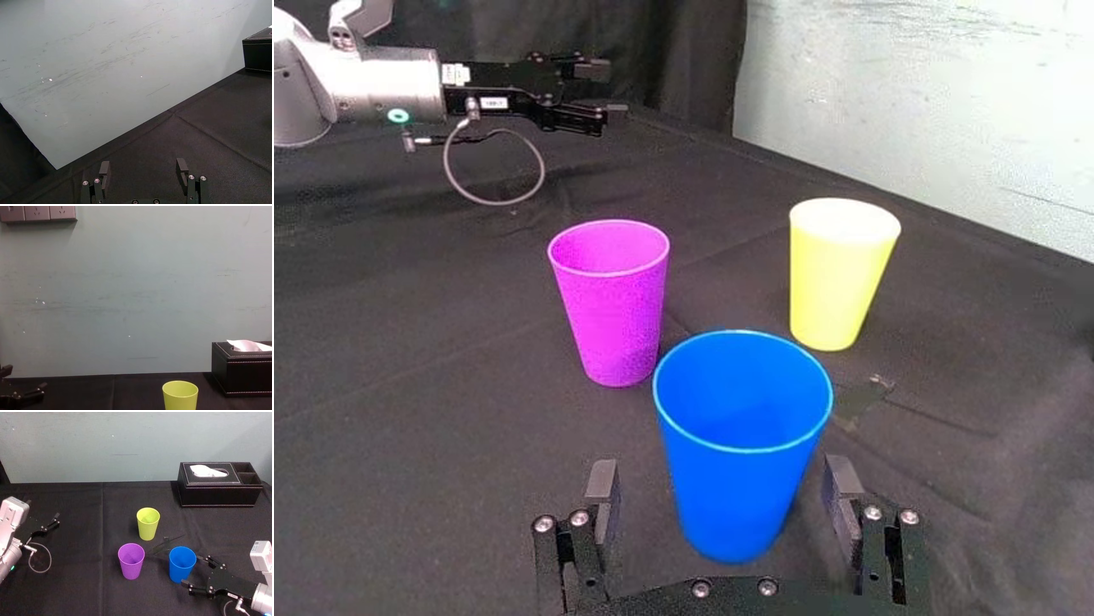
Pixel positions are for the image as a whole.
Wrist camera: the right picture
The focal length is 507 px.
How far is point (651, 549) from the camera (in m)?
0.214
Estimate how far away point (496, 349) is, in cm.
32.3
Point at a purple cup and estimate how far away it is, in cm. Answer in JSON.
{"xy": [611, 301], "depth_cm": 25.2}
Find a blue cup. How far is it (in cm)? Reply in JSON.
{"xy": [742, 422], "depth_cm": 23.0}
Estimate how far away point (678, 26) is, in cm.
90.0
